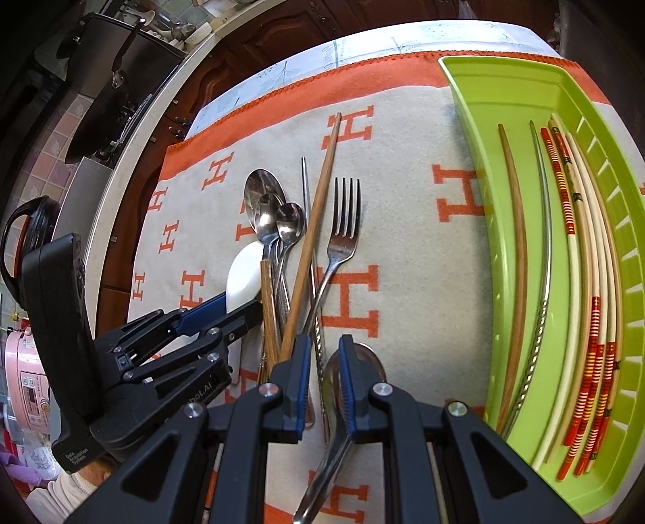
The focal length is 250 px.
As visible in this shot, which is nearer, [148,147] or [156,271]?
[156,271]

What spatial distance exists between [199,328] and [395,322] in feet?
0.449

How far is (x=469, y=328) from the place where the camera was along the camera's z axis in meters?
0.113

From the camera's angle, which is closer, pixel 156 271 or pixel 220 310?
pixel 220 310

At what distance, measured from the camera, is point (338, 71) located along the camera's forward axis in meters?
0.205

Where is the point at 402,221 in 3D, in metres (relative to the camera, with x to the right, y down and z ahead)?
(0.048, -0.034, 0.143)

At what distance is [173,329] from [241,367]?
0.198 feet

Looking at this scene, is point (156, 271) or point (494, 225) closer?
point (494, 225)

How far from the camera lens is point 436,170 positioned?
13.9 cm

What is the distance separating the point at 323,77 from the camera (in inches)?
8.39

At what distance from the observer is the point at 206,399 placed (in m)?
0.093

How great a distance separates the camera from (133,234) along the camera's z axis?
368 millimetres

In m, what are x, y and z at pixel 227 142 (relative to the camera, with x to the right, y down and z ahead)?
(-0.122, -0.173, 0.263)

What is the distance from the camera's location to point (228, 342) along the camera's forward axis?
5.53 inches

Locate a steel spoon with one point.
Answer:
(373, 361)

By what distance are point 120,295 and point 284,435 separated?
0.464m

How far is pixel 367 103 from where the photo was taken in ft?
0.578

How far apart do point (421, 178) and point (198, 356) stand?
0.170 metres
